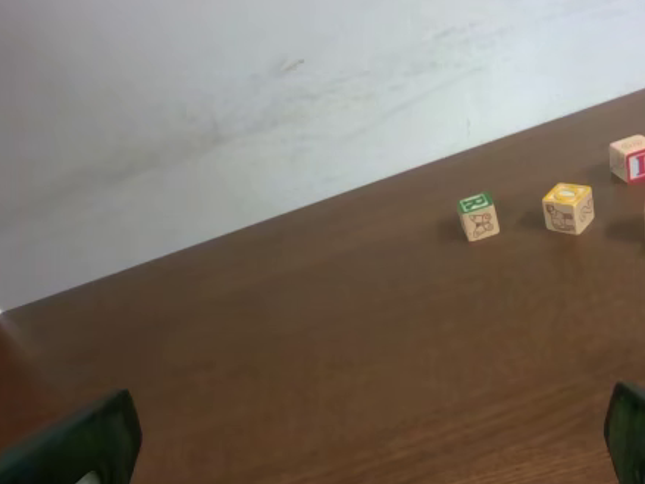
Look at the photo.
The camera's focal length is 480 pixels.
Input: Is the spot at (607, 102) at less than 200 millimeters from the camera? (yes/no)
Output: no
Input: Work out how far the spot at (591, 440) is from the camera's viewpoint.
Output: 231 millimeters
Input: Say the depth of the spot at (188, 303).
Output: 526 millimeters
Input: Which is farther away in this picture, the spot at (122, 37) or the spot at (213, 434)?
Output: the spot at (122, 37)
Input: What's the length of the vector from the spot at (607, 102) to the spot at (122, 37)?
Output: 575 millimeters
